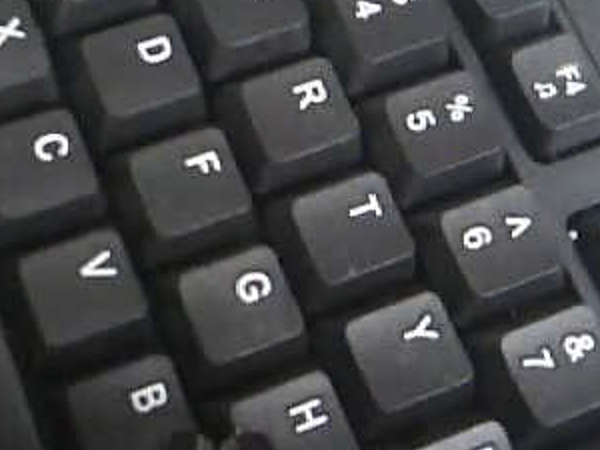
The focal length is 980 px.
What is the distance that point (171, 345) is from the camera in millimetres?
131

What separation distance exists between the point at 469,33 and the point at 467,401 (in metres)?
0.056

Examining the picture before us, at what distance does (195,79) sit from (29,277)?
0.037 m

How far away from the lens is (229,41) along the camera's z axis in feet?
0.474

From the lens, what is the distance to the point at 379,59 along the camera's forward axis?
14.8cm

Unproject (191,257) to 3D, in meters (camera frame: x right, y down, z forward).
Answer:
(-0.015, 0.004, 0.135)

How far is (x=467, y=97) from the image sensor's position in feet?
0.487

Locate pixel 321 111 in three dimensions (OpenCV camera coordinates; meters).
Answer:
(0.003, -0.016, 0.144)

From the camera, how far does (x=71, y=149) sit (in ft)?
0.444

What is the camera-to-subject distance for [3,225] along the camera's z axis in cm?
13.0

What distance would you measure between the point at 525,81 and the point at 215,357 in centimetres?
6.2

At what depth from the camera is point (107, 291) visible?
130 mm

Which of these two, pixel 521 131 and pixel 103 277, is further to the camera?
pixel 521 131

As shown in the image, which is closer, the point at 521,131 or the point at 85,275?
the point at 85,275

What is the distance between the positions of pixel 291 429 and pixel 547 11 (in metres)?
0.075

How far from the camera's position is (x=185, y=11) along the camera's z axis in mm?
147

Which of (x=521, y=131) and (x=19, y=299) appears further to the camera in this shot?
(x=521, y=131)

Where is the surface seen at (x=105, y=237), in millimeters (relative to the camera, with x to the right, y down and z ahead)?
(-26, 2, 132)

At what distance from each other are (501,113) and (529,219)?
0.018 metres

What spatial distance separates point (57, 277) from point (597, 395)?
0.243 feet

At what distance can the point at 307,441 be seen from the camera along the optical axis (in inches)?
5.03
